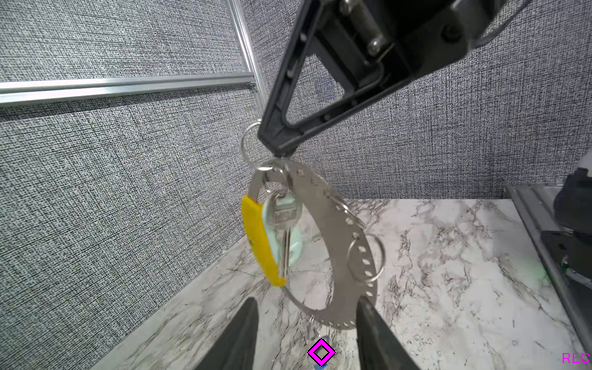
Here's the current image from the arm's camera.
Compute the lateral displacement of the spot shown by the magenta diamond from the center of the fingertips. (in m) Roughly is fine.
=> 0.03 right
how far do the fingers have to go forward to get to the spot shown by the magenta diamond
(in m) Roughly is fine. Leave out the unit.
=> 0.11
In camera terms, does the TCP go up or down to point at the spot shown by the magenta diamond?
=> down
